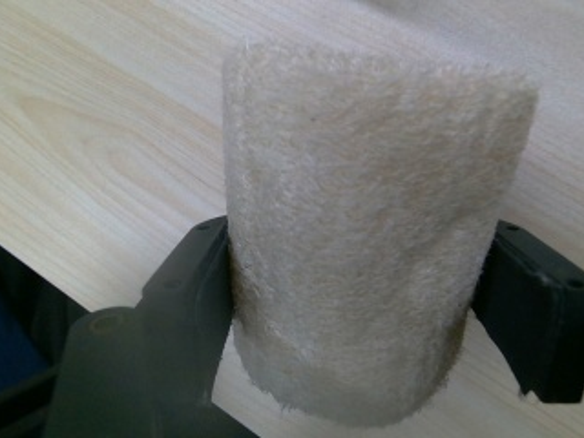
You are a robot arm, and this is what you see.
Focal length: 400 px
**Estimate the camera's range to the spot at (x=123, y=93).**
The spot at (x=123, y=93) sits about 16.6cm away.

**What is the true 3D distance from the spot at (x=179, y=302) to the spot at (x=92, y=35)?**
Approximately 14.7cm.

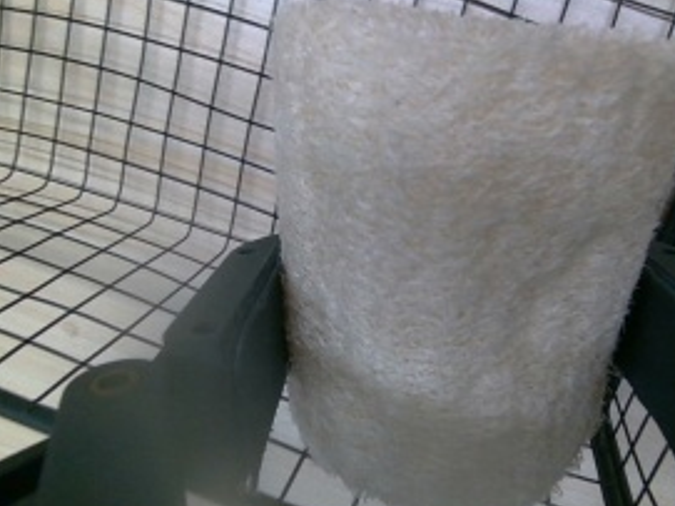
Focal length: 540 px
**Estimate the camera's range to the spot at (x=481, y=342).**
The spot at (x=481, y=342) sits about 6.2cm away.

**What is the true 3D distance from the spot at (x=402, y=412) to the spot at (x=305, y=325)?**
Approximately 1.7cm.

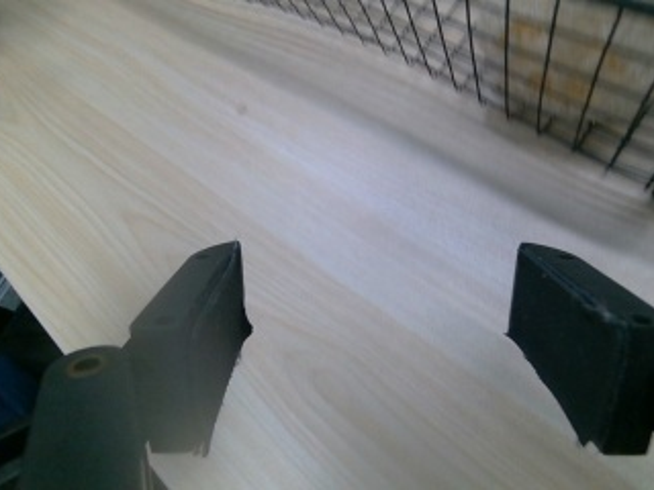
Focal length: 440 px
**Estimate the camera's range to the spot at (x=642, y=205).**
The spot at (x=642, y=205) sits about 14.6cm away.

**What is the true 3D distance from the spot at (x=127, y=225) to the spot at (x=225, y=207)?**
Approximately 5.9cm.

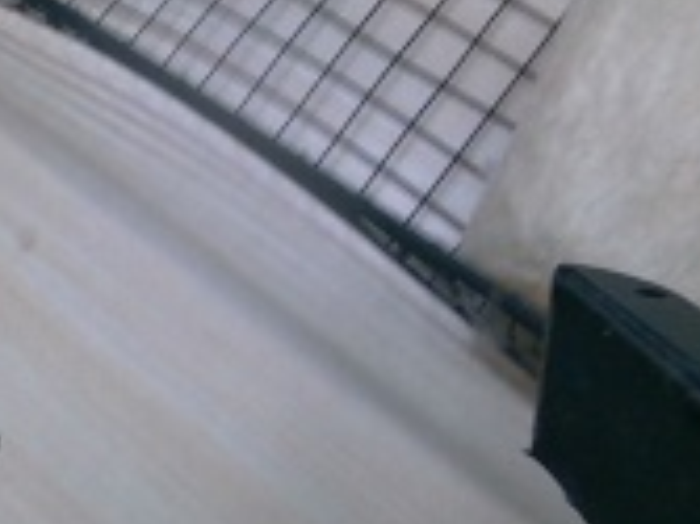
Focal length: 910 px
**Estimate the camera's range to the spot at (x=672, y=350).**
The spot at (x=672, y=350) sits about 8.8cm away.

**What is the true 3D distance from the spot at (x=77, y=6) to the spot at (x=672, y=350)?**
Approximately 21.2cm.

